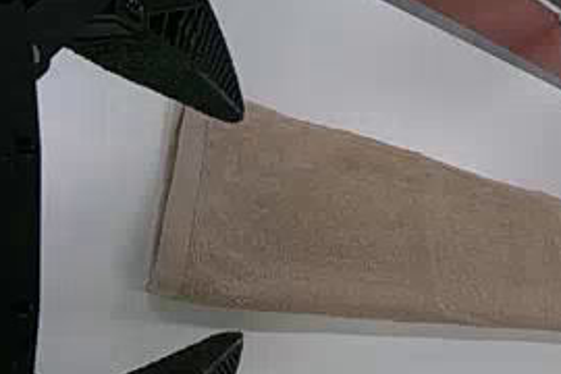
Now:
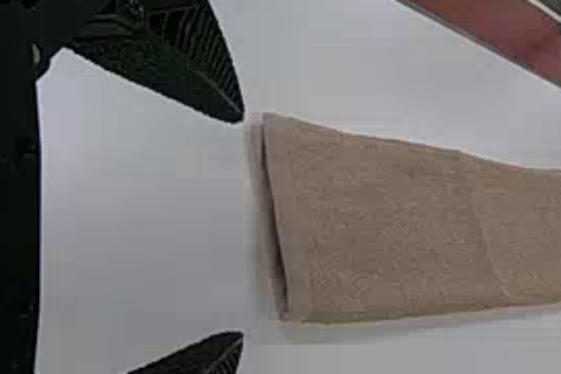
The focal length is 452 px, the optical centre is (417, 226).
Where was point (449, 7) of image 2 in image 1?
[445, 0]
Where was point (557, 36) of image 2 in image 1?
[555, 28]
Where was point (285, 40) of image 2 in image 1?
[260, 45]
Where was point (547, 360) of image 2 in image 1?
[532, 370]
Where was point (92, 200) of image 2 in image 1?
[48, 221]
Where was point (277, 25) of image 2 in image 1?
[251, 30]
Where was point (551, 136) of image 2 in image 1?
[540, 136]
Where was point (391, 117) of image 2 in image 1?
[371, 122]
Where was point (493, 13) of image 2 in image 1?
[490, 5]
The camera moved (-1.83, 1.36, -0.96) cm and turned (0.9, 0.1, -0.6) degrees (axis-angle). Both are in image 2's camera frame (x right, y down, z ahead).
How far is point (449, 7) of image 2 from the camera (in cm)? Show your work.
Match in image 1: (445, 0)
Lens distortion: small
Corrected for the turn = (445, 0) rotated by (-0.9, -0.1, 0.6) degrees = (446, 9)
Disparity in x = 446 - 449 = -3 px, too small to triangulate
Estimated depth ~ 247.0 cm
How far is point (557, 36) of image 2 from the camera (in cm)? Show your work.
Match in image 1: (555, 28)
Lens distortion: small
Corrected for the turn = (555, 28) rotated by (-0.9, -0.1, 0.6) degrees = (555, 38)
Disparity in x = 555 - 557 = -2 px, too small to triangulate
Estimated depth ~ 327.5 cm
